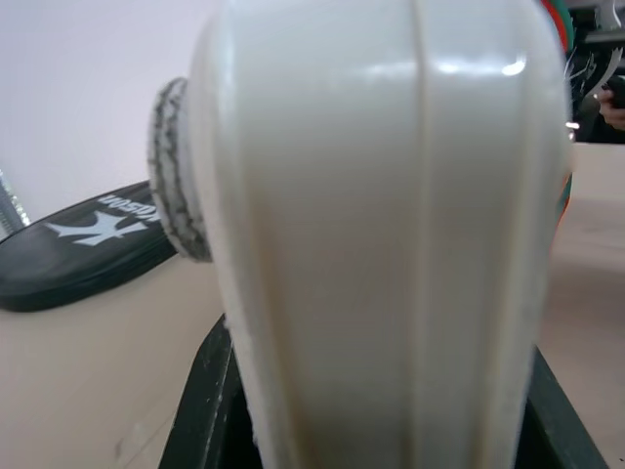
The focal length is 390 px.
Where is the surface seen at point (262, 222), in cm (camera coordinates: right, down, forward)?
(-0.7, -0.2, 5.7)

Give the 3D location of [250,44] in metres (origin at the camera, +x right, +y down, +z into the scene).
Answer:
(-0.009, -0.027, 0.054)

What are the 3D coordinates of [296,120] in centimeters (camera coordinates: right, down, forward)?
(-0.2, -1.6, 5.3)

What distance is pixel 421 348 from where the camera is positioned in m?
0.062

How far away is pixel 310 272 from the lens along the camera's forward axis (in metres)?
0.059

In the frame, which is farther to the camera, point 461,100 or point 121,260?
point 121,260

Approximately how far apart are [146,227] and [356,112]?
497 millimetres

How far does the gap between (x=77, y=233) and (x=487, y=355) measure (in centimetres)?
57.0

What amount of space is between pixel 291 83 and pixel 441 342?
4.6cm

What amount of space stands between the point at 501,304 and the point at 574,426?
0.083 ft

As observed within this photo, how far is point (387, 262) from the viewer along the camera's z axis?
2.29 inches

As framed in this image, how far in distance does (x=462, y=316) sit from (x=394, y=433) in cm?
2.3

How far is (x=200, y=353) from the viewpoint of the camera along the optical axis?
0.071m

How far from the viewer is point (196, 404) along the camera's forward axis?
63mm

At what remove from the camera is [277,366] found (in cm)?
6.2

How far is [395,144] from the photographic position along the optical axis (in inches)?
2.09

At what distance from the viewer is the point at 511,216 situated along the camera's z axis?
56 mm

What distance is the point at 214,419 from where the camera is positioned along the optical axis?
62mm

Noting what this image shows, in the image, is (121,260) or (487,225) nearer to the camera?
(487,225)

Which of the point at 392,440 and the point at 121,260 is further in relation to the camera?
the point at 121,260

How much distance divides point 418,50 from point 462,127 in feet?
0.040
